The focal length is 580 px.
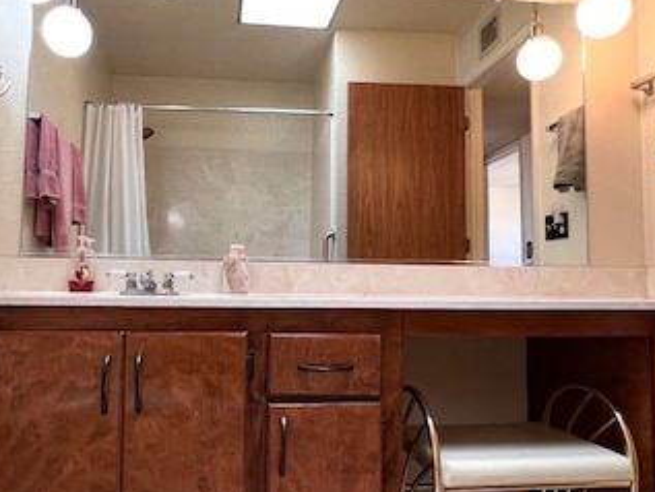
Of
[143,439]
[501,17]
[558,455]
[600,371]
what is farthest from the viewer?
[501,17]

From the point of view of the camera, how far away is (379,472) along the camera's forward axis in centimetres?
132

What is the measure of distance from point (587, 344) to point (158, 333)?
1261 millimetres

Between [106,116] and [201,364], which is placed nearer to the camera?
[201,364]

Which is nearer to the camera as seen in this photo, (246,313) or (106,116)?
(246,313)

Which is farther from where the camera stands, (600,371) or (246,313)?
(600,371)

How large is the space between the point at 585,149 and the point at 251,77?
4.01ft

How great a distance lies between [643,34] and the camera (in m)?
2.21

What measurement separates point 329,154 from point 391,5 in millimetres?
568

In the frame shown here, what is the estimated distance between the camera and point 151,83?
187cm

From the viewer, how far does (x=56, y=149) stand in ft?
5.83

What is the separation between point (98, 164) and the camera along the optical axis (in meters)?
1.82

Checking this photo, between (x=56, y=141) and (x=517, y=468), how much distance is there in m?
1.60

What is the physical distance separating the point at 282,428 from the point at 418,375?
33.2 inches

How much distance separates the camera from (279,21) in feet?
6.46

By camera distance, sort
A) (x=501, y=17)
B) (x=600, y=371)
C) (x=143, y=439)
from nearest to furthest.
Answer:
(x=143, y=439) < (x=600, y=371) < (x=501, y=17)

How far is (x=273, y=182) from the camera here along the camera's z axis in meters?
1.92

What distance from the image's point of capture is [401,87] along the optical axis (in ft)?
6.68

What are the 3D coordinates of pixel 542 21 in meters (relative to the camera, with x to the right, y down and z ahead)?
(0.76, -0.80, 2.16)

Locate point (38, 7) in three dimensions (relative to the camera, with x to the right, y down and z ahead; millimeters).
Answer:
(-930, -762, 1800)

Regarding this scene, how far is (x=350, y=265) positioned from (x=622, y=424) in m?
0.88

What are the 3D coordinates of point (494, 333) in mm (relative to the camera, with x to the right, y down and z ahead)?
(395, 213, 1431)

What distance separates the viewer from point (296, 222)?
193cm
